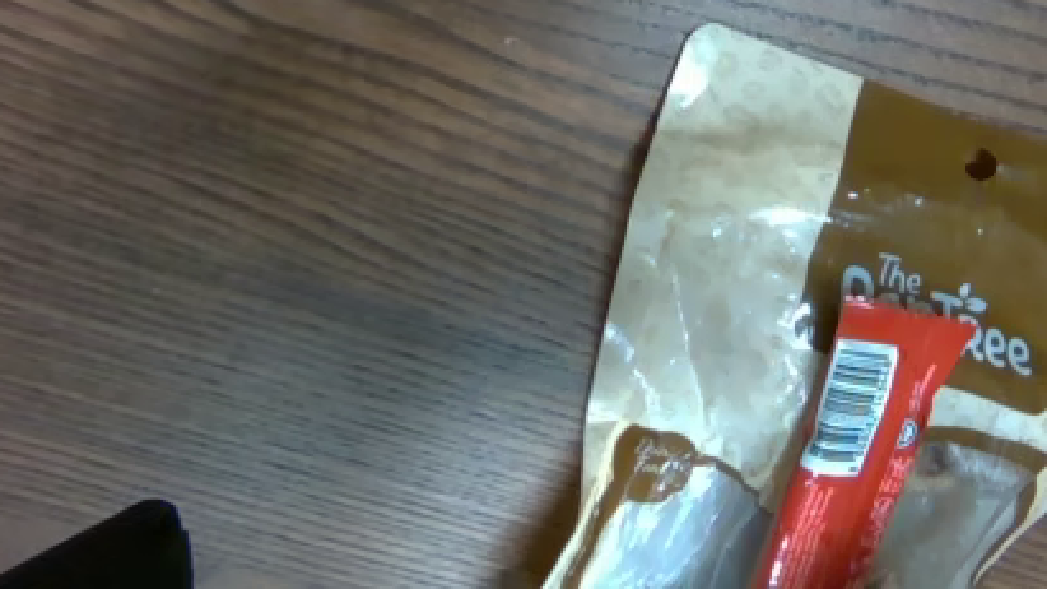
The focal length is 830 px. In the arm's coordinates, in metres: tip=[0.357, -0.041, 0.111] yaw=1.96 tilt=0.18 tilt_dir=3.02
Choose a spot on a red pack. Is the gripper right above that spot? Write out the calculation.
Red pack: pixel (900, 345)
Spot straight below the gripper: (567, 247)
Error right in the image: about 0.072 m
Error up in the image: about -0.013 m
Image right, in the arm's axes = (cos(yaw), sin(yaw)) = (cos(1.96), sin(1.96)) = (-0.379, 0.925)
Image up, in the arm's axes = (-sin(yaw), cos(yaw)) = (-0.925, -0.379)
Move = error right * image right + error up * image up = 0.072 * (-0.379, 0.925) + (-0.013) * (-0.925, -0.379) = (-0.015, 0.072) m
Goal = tip + move = (0.357, -0.041) + (-0.015, 0.072) = (0.342, 0.031) m
Length of the move = sqrt((-0.015)^2 + 0.072^2) = 0.074 m
Lined up (within 0.02 m)? 0.074 >= 0.02, so no
